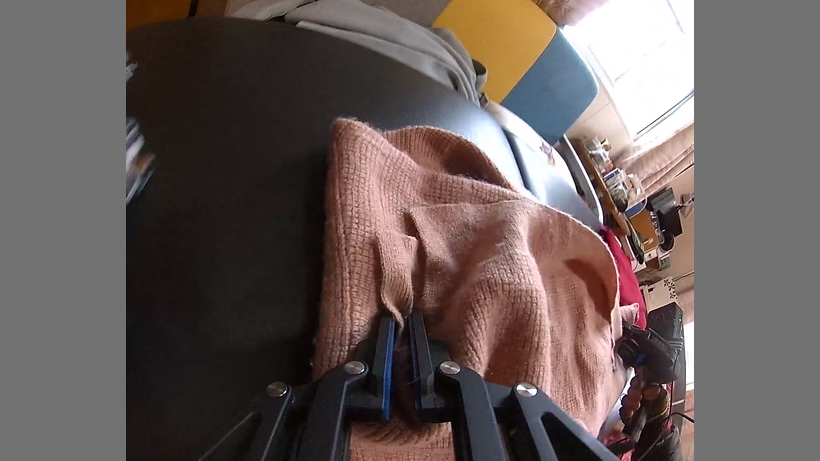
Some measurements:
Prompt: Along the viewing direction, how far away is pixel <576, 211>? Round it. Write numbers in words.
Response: forty-one centimetres

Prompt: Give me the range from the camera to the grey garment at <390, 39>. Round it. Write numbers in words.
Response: forty-five centimetres

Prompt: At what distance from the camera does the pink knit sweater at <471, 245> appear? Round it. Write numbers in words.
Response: sixteen centimetres

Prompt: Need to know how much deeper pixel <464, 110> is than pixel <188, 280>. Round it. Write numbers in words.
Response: twenty-four centimetres

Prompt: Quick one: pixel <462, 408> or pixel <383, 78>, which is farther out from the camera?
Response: pixel <383, 78>

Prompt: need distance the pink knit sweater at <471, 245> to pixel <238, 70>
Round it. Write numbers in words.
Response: twenty-four centimetres

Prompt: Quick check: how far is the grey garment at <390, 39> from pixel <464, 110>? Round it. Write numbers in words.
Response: thirty-three centimetres

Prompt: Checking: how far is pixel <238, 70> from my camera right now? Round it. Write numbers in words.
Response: fourteen centimetres

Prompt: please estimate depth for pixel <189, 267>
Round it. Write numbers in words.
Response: eight centimetres

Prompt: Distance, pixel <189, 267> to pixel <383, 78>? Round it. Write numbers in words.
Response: twenty-six centimetres

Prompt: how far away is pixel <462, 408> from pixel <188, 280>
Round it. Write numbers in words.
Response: twelve centimetres

